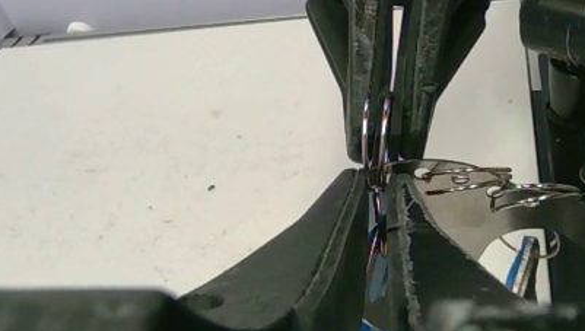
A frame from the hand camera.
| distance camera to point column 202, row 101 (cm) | 70.5 |
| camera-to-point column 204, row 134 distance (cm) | 65.7 |
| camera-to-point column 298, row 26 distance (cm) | 77.5 |
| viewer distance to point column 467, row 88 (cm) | 60.3 |
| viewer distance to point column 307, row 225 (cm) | 10.8 |
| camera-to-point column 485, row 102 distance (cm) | 57.9 |
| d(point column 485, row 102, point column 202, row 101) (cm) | 30.5 |
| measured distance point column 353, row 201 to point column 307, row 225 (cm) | 1.5 |
